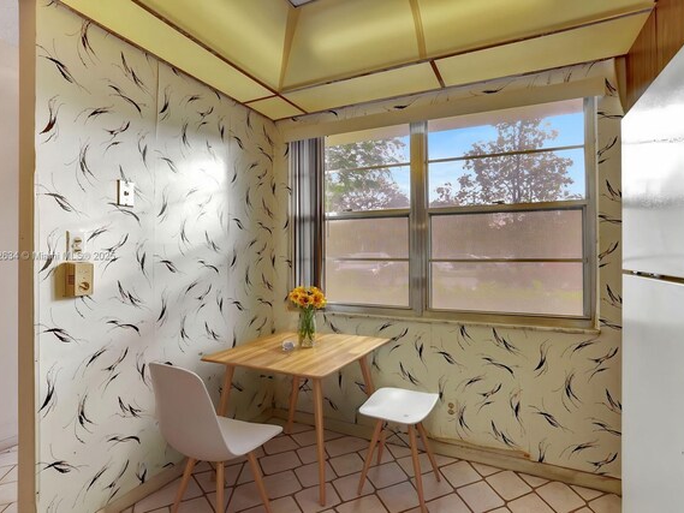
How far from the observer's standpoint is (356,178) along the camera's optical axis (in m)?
2.70

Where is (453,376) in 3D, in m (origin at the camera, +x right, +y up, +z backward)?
(0.72, -0.77, -2.23)

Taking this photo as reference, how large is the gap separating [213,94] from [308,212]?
1.03 meters

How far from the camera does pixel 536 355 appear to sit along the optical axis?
2.04 meters

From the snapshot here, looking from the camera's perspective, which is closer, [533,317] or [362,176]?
[533,317]

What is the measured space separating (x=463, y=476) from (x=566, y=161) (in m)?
1.94

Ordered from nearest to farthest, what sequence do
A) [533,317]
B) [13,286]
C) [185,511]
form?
[185,511], [533,317], [13,286]

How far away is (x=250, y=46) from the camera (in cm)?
196

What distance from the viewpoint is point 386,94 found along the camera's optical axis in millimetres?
2321

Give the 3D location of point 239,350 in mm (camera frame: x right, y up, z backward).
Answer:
(-630, -581, -2201)

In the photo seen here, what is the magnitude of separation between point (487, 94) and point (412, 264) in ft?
3.87

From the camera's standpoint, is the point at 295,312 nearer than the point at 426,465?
No

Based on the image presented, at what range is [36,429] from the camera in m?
1.49

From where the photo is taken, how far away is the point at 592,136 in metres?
1.97

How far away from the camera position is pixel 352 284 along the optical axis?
8.90 feet

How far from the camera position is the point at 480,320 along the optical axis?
2.24 m

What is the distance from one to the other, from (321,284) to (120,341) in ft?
4.50

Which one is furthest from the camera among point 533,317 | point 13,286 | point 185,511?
point 13,286

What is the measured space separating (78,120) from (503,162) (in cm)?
229

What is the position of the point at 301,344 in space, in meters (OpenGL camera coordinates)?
(-0.26, -0.56, -2.27)

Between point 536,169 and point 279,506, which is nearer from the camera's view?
point 279,506

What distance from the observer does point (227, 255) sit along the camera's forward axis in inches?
97.1

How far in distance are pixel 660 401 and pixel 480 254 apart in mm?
1410
